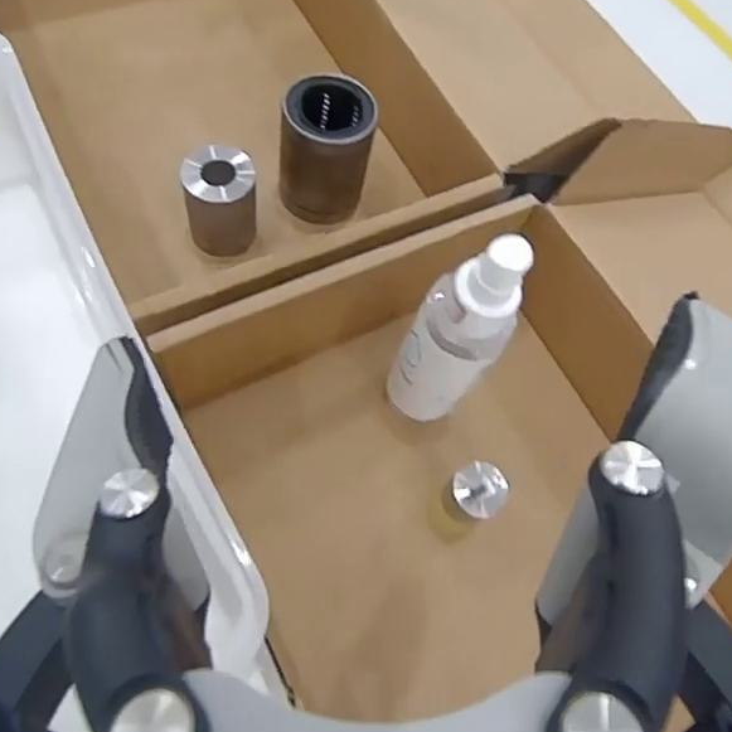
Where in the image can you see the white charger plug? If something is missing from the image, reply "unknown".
unknown
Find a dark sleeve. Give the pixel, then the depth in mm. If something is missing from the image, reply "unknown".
(325, 149), 315 millimeters
